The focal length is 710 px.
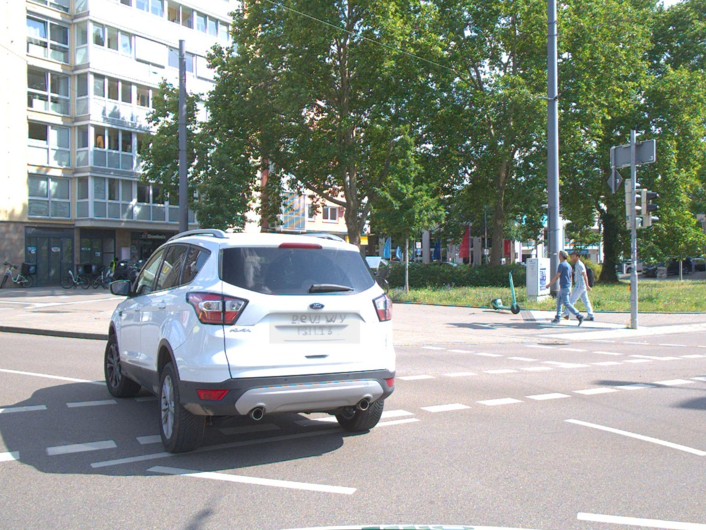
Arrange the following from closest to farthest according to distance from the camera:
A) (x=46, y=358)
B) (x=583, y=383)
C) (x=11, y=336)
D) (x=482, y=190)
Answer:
(x=583, y=383) < (x=46, y=358) < (x=11, y=336) < (x=482, y=190)

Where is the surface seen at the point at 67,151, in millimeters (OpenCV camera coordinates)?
(-15840, -6009, 40152)

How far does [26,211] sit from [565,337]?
31.8 m

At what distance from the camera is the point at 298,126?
44.1 m

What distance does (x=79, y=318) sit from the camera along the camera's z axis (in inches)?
713

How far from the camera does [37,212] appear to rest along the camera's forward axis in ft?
127

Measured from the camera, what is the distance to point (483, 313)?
62.7 feet

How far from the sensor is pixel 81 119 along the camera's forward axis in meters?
39.9

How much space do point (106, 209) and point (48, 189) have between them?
308 centimetres

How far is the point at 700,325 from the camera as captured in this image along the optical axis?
17.0m

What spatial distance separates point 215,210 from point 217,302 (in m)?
26.3

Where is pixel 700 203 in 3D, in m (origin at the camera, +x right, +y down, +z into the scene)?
(12.82, -2.16, 25.82)

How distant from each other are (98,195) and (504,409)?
3695cm

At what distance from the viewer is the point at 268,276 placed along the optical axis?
493 cm

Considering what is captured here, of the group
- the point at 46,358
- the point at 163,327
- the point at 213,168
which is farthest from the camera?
the point at 213,168

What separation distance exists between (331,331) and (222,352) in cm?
76

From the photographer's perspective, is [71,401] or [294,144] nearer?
[71,401]

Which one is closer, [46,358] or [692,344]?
[46,358]

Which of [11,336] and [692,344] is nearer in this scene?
[692,344]

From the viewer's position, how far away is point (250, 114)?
38123 mm

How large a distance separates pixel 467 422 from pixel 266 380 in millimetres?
2437

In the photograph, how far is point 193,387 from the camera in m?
4.83

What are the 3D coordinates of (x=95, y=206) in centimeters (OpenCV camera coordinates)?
(-1423, -308, 3999)
